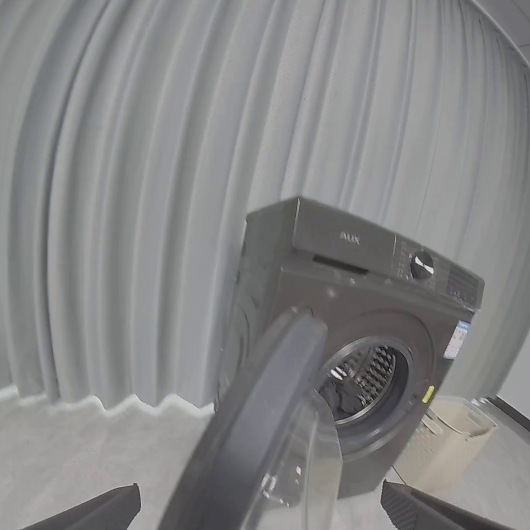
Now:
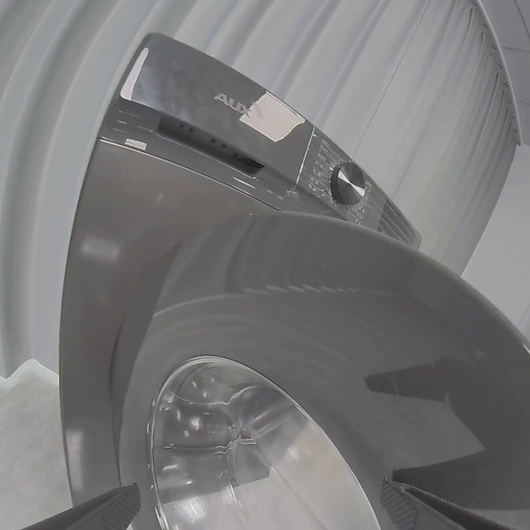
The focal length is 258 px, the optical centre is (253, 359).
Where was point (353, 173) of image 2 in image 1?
[424, 257]
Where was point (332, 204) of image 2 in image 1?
[413, 281]
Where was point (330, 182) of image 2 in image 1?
[410, 267]
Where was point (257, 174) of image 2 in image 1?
[366, 275]
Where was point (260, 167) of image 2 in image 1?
[367, 271]
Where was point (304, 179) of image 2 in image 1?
[394, 271]
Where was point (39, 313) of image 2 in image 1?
[186, 360]
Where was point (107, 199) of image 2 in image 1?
[287, 302]
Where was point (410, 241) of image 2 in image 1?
[475, 289]
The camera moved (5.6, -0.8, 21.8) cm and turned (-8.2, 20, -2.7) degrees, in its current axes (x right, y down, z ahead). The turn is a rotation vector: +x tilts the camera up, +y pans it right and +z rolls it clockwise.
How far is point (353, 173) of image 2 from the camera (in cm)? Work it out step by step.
Match in image 1: (424, 257)
Lens distortion: too large to triangulate
Depth: about 29.4 cm
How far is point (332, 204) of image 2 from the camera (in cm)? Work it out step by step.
Match in image 1: (413, 281)
Lens distortion: too large to triangulate
Depth: about 31.3 cm
